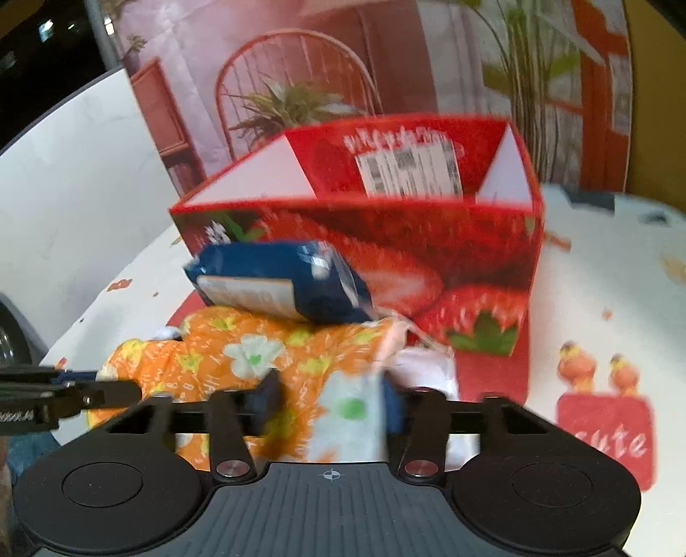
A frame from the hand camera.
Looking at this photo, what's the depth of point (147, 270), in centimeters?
Close to 49.2 cm.

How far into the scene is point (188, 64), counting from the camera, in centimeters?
Approximately 62.3 cm.

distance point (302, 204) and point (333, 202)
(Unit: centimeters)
2.4 cm or so.

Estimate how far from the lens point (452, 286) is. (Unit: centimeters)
I'd estimate 20.6 cm.

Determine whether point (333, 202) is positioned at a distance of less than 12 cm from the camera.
no

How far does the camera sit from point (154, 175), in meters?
About 1.082 m from the camera.

